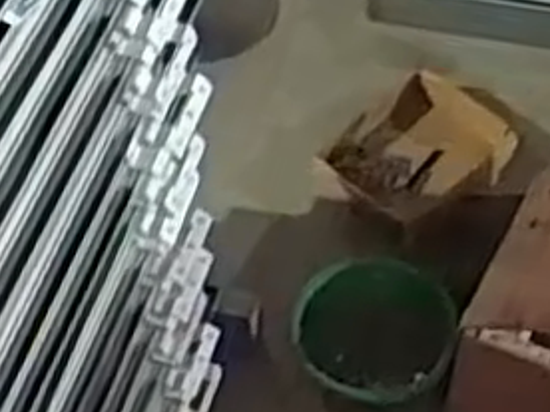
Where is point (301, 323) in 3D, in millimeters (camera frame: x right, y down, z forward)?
(35, 155, 1681)

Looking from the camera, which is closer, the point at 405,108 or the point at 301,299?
the point at 301,299

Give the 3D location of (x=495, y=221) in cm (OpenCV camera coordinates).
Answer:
(31.5, 2.3, 182.6)

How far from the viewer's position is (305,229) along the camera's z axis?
179.2 cm

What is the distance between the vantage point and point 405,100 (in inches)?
79.36

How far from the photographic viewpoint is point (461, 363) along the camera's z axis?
1.668m

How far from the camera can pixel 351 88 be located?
2.124m

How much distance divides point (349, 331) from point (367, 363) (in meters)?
0.048

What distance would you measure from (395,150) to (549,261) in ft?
1.440

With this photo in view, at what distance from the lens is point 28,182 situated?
3.751ft

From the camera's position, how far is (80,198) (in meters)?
1.201

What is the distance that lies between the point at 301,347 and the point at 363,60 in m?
0.652

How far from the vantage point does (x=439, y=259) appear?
5.814 feet

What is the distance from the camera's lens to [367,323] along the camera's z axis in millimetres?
1698

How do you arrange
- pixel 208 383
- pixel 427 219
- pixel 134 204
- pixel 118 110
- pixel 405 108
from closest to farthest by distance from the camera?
pixel 118 110 < pixel 134 204 < pixel 208 383 < pixel 427 219 < pixel 405 108

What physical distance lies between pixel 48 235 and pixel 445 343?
684 millimetres

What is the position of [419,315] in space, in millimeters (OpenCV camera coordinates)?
(194, 147, 1712)

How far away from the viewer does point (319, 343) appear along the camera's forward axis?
1.676m

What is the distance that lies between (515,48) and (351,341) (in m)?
0.706

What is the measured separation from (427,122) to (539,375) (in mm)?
514

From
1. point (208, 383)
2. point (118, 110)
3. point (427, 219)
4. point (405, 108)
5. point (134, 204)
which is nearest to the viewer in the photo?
point (118, 110)

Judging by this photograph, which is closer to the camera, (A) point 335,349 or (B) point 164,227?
(B) point 164,227

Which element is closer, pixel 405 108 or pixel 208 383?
pixel 208 383
